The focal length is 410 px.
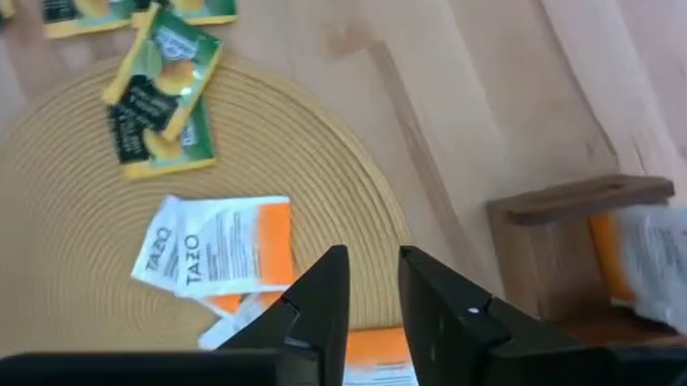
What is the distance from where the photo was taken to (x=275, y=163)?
0.278 meters

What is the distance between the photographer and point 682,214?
18.6cm

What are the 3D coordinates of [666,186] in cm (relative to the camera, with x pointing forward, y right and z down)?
(18.8, 14.9, -0.3)

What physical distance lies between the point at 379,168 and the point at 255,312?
13.1 centimetres

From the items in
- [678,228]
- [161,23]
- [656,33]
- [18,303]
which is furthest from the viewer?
[18,303]

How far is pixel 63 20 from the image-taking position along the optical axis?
29.4cm

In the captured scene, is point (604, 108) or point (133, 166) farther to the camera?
point (133, 166)

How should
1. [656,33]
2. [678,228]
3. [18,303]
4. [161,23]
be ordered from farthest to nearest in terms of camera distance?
[18,303], [161,23], [656,33], [678,228]

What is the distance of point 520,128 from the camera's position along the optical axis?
0.254m

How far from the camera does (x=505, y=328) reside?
6.4 centimetres

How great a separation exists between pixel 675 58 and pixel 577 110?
5.9 centimetres

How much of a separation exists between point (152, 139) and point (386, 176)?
165 millimetres

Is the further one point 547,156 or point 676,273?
point 547,156

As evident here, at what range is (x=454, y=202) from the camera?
263 mm

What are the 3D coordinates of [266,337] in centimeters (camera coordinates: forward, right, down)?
(6.1, -1.2, 2.2)

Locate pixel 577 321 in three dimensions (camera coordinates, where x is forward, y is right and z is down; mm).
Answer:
(239, 138, 76)

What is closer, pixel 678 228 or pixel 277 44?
pixel 678 228

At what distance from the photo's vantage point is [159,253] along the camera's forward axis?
29.1 cm

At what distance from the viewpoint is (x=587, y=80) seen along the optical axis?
0.246 m

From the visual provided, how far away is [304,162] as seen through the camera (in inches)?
10.83

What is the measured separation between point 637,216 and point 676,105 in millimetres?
82

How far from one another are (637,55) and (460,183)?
12.5 centimetres

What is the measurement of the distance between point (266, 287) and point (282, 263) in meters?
0.020
